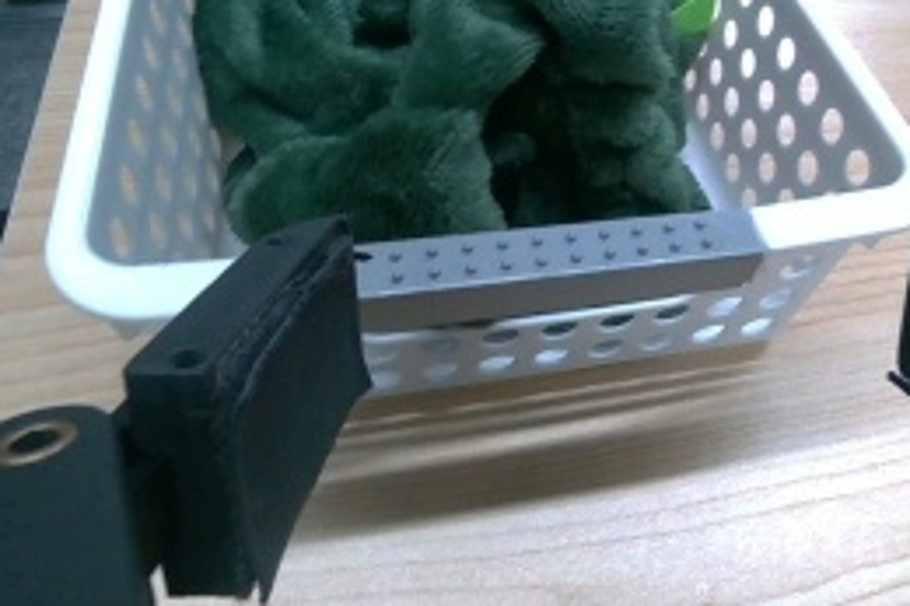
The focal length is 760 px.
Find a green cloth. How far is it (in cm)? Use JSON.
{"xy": [442, 78], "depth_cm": 14.9}
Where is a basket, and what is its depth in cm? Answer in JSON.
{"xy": [561, 295], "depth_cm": 14.3}
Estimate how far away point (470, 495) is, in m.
0.184
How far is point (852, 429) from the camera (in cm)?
20.5
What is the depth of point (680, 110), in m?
0.243
